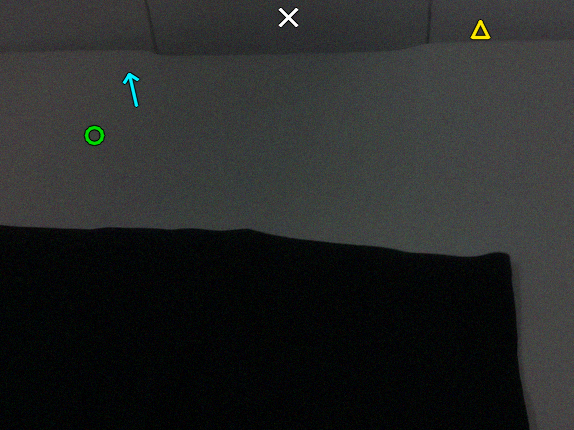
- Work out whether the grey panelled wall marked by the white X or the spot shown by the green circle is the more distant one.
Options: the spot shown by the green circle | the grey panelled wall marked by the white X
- the grey panelled wall marked by the white X
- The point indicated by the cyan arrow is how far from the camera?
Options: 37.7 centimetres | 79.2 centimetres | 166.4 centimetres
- 79.2 centimetres
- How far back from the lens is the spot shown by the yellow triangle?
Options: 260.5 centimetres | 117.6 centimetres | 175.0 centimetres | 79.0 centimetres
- 79.0 centimetres
